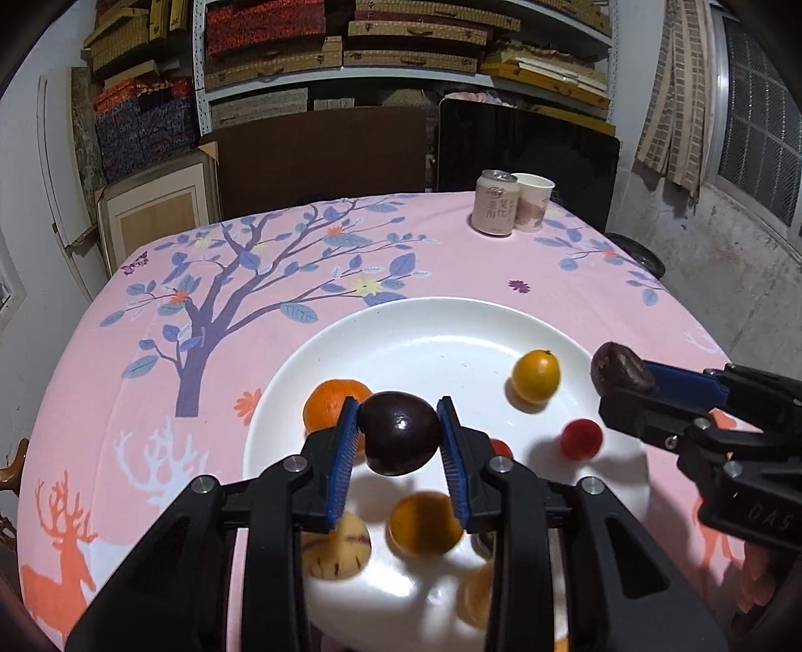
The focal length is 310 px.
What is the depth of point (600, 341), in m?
0.274
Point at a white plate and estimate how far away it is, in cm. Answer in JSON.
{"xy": [451, 321], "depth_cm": 25.3}
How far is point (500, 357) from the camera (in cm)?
24.2
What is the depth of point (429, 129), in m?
1.047
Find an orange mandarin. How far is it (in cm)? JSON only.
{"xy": [333, 403], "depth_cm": 16.3}
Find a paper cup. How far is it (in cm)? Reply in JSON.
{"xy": [534, 201], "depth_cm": 40.8}
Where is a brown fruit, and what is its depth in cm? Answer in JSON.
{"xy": [619, 373], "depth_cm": 10.6}
